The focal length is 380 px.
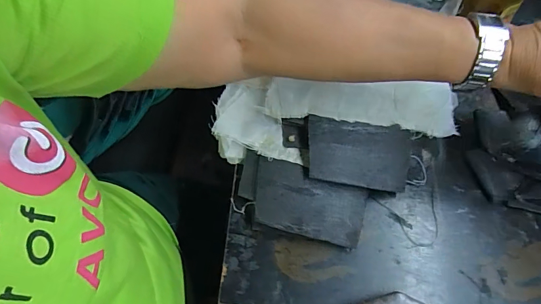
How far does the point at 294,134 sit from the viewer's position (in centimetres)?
37.6

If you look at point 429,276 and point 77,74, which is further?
point 429,276

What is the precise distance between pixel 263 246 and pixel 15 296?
0.208 metres

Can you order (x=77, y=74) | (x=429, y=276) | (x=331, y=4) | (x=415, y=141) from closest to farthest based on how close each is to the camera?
(x=77, y=74)
(x=331, y=4)
(x=429, y=276)
(x=415, y=141)

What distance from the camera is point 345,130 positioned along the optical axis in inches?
14.20

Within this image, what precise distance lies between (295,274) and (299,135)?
13.4 cm

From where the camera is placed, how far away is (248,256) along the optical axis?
362 millimetres

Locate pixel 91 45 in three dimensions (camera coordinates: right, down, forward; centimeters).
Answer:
(-10.6, -6.3, 22.3)

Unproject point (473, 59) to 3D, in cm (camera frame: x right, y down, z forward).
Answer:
(15.0, -6.8, 27.8)

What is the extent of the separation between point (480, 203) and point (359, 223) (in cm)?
13.2

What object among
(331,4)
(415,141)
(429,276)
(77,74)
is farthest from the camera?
(415,141)

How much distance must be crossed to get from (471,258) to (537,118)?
0.569ft

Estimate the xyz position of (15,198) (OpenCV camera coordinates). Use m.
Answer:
(-0.144, 0.026, 0.213)

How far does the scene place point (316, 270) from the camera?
35.8cm

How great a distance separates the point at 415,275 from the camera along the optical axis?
14.06 inches

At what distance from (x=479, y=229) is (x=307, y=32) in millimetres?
266

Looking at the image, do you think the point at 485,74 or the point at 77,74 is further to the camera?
the point at 485,74

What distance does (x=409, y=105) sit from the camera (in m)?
0.377

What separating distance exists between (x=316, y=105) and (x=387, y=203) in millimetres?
125

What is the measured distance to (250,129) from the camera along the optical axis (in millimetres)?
387

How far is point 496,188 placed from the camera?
0.389 metres

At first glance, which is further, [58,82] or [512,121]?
[512,121]

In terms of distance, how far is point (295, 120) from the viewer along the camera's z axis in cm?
37.4
